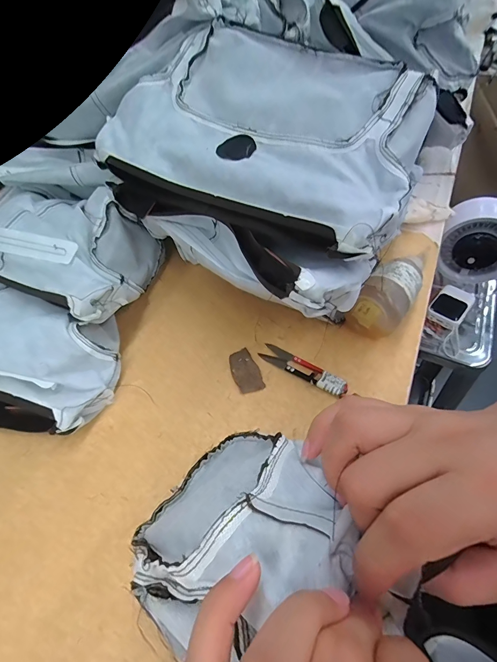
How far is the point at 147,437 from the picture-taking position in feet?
1.149

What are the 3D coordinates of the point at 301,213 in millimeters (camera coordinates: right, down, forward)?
(44, -99, 289)

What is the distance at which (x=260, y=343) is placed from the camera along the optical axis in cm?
41.1

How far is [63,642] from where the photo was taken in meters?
0.258

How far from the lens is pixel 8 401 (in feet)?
1.092

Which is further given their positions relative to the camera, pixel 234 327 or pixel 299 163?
pixel 234 327

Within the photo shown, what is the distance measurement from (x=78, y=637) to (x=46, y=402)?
19.2cm

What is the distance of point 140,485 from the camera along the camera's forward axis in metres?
0.322

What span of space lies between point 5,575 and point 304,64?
1.818 feet

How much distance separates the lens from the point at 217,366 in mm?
396

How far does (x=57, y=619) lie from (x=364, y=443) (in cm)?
28.8

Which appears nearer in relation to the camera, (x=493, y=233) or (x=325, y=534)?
(x=325, y=534)

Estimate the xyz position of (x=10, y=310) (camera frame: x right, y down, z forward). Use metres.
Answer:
(-0.250, -0.022, 0.362)

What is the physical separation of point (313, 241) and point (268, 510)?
206 millimetres

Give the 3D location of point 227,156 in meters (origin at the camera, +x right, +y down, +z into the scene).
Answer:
(-0.020, -0.166, 0.329)

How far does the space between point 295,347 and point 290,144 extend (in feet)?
0.693

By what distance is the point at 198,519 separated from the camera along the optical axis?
0.630 feet

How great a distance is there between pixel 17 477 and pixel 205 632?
311 millimetres

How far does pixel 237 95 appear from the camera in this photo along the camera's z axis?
1.185ft

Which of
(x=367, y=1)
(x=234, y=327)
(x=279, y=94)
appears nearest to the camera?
(x=279, y=94)

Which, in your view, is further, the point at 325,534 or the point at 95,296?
the point at 95,296

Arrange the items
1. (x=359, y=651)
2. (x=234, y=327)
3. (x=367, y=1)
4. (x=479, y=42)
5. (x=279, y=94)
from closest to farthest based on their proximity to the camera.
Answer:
(x=359, y=651)
(x=279, y=94)
(x=234, y=327)
(x=367, y=1)
(x=479, y=42)

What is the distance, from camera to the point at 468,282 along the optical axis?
28.45 inches
